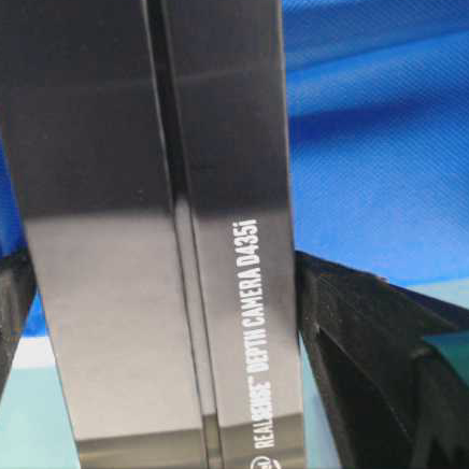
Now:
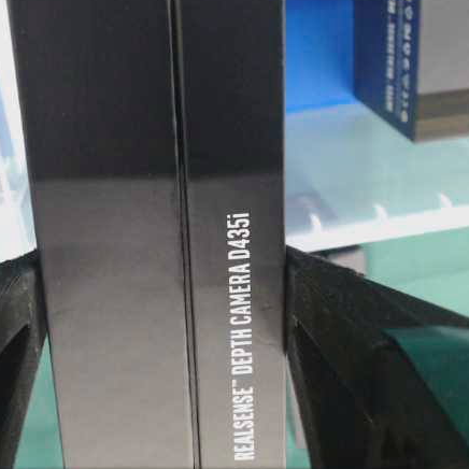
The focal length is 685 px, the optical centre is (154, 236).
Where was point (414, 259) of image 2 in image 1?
out of view
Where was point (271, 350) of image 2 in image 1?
moved
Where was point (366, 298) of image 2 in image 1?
on the gripper
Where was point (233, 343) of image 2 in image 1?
moved
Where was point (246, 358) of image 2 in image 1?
moved
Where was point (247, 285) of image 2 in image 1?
moved
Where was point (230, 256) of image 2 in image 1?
moved
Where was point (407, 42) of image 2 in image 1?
out of view
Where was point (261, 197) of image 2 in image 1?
moved
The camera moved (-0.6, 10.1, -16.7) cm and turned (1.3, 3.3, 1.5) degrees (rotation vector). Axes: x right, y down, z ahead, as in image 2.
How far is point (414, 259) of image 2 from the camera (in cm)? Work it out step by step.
In image 1: out of view, so can't triangulate
Estimated depth ≈ 51.2 cm
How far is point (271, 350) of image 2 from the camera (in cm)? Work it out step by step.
In image 1: it moved, so can't triangulate
Estimated depth ≈ 15.5 cm
